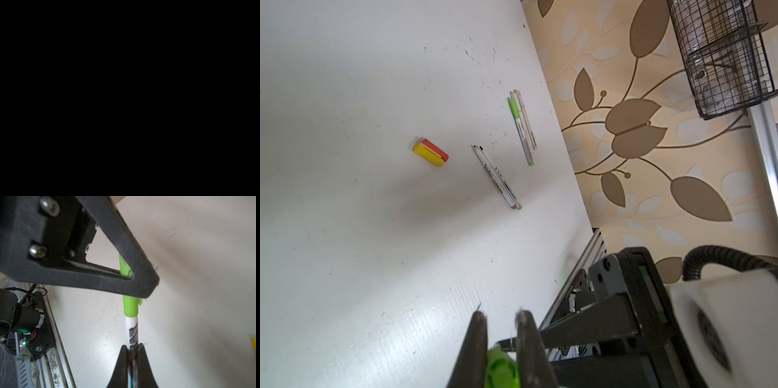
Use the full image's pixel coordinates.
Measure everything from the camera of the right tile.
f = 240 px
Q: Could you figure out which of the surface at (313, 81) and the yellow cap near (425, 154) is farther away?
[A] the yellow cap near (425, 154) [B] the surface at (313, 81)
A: [A]
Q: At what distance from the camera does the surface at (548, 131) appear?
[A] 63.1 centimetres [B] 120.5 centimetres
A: [A]
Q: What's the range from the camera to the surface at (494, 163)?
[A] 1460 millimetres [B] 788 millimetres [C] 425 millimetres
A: [C]
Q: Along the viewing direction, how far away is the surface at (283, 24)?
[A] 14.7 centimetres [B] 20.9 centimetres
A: [B]
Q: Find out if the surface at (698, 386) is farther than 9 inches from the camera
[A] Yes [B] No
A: [B]
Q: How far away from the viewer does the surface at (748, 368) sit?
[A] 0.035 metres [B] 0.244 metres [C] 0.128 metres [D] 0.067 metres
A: [D]
